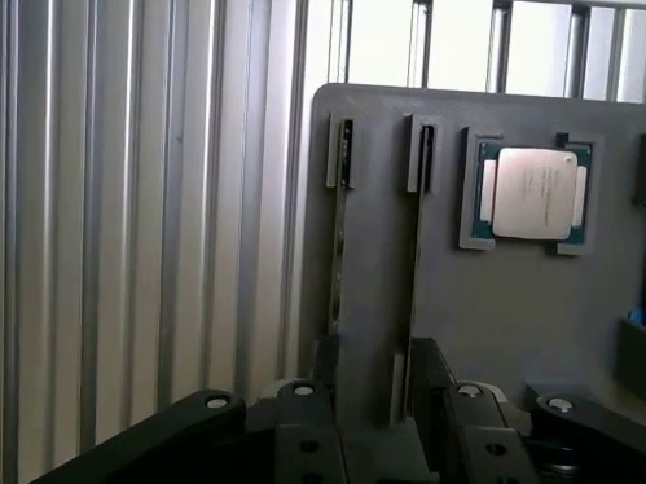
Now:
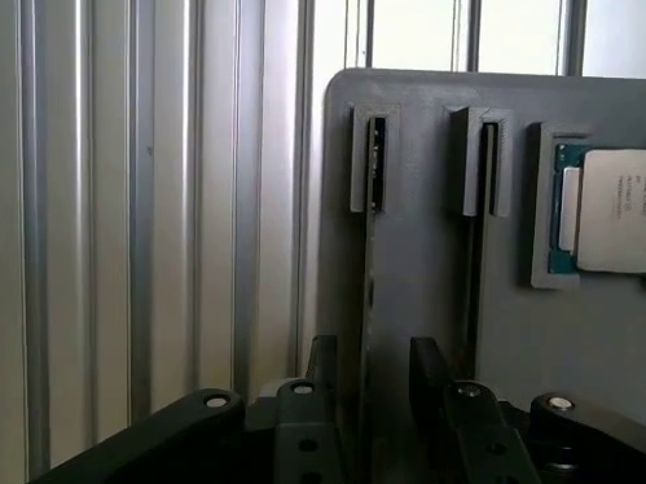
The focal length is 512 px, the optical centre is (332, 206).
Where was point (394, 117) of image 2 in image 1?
[360, 119]
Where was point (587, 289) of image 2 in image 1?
[500, 250]
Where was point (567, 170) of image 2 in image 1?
[487, 162]
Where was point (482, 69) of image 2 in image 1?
[429, 85]
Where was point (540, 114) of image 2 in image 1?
[468, 120]
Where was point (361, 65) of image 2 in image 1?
[341, 80]
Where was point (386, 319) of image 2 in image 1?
[353, 270]
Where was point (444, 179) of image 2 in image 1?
[399, 167]
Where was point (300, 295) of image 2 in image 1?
[290, 252]
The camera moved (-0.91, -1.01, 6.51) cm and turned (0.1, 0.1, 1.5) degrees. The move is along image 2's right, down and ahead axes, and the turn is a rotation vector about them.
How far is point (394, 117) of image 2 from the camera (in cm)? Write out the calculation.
In image 1: (360, 119)
Lens distortion: small
With the camera's turn undone = (360, 119) rotated by (-0.1, -0.1, -1.5) degrees = (357, 119)
Parallax in x = 357 − 394 = -37 px
Pixels from centre = 357 − 332 = 25 px
Depth = (focal length × move right − pixels from centre × move ahead) / parallax = (512 × (-0.91) − 25 × 6.51) / (-37) = (-465.92 − 162.75) / (-37) = -628.67 / (-37) = 17.0 cm
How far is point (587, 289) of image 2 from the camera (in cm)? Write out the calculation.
In image 1: (500, 250)
Lens distortion: small
With the camera's turn undone = (500, 250) rotated by (-0.1, -0.1, -1.5) degrees = (500, 246)
Parallax in x = 500 − 587 = -87 px
Pixels from centre = 500 − 332 = 168 px
Depth = (focal length × move right − pixels from centre × move ahead) / parallax = (512 × (-0.91) − 168 × 6.51) / (-87) = (-465.92 − 1093.68) / (-87) = -1559.6 / (-87) = 17.9 cm
